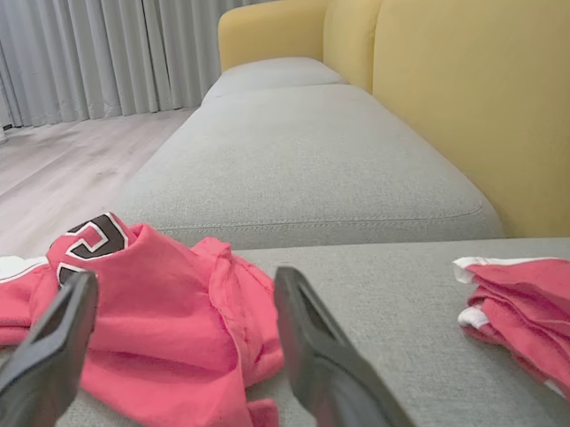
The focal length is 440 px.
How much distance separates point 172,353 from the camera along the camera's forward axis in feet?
0.769

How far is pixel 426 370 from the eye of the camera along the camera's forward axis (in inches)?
10.19

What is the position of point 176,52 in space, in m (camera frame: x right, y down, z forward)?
(-0.850, -1.273, 3.431)

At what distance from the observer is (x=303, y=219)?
0.582m

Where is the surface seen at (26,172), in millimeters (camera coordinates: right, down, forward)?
(-1378, -236, 2134)

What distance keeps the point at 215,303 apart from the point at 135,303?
0.051 metres

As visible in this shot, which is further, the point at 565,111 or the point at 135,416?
the point at 565,111

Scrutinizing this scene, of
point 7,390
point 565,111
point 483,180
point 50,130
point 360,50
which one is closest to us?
point 7,390

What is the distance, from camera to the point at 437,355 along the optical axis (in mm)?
271

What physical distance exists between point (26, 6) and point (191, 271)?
12.795 ft

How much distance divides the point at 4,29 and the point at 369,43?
317.6 centimetres

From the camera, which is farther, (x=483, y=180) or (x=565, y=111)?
(x=483, y=180)

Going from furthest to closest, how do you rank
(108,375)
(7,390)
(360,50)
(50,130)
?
(50,130) > (360,50) > (108,375) > (7,390)

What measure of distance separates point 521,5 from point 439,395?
0.600 meters

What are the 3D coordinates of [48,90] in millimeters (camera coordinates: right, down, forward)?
(-1981, -1068, 3438)

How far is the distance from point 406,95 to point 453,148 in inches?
14.02

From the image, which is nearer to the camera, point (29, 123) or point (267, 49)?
point (267, 49)

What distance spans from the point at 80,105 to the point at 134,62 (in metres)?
0.600

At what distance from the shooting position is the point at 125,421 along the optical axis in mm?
211

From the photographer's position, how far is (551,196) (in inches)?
23.65

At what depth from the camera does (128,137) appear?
273.3 cm

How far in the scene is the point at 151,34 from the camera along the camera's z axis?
11.073ft

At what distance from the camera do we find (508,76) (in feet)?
2.257
